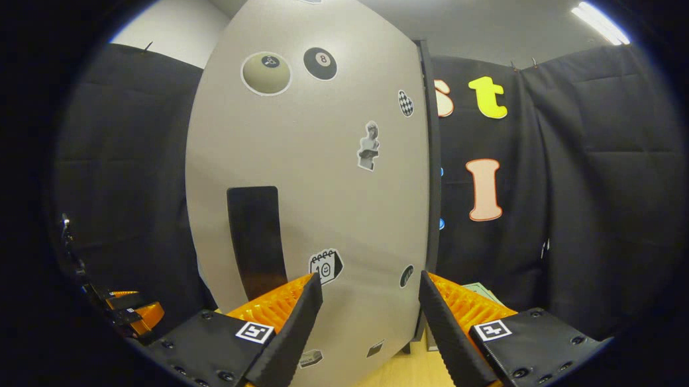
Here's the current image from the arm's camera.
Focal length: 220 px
**Question:** Which sits further from the lens, the point at (x=348, y=149) or the point at (x=291, y=306)? Format: JSON
**Answer:** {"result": "point at (x=348, y=149)"}

**Question:** Let me know the depth of the point at (x=430, y=128). In cm, please. Format: JSON
**Answer:** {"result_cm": 33.5}

**Question:** Please compare the point at (x=231, y=255) and the point at (x=340, y=86) and say which is nearer to the camera. Format: JSON
**Answer:** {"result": "point at (x=231, y=255)"}

**Question:** I wonder if the point at (x=426, y=195) is further away from the camera than the point at (x=304, y=175). Format: JSON
**Answer:** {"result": true}

**Question:** Distance, the point at (x=426, y=195) to the point at (x=430, y=128) in cm? Format: JSON
**Answer:** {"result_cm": 13.5}

